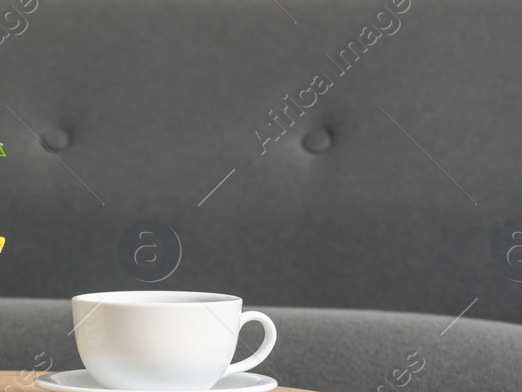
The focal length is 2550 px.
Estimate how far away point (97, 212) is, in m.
2.672
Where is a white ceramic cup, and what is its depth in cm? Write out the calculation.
Location: (164, 337)
Edges: (77, 337), (276, 339)
Apparent span = √((276 - 77)² + (339 - 337)²) = 199 px
Real span ≈ 12.7 cm
Distance = focal length × real span / apparent span = 2550 × 12.7 / 199 = 162.7 cm
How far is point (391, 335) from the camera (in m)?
2.063
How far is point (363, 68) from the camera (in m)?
2.623
